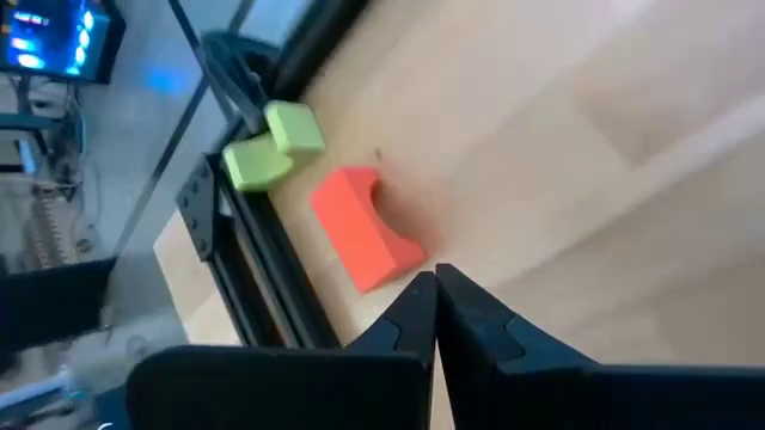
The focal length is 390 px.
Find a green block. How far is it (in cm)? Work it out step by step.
Pixel: (291, 118)
Endpoints: (284, 102), (303, 153)
Size in pixels = sqrt((303 - 284)**2 + (153 - 102)**2) = 54 px
Real size ~ 3.4 cm
Distance = focal length * real size / size in pixels = 390 * 3.4 / 54 = 24.6 cm
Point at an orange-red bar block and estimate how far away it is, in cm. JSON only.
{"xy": [378, 255], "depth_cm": 20.0}
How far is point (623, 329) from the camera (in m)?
0.160
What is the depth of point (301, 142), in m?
0.234
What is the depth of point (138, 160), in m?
2.515
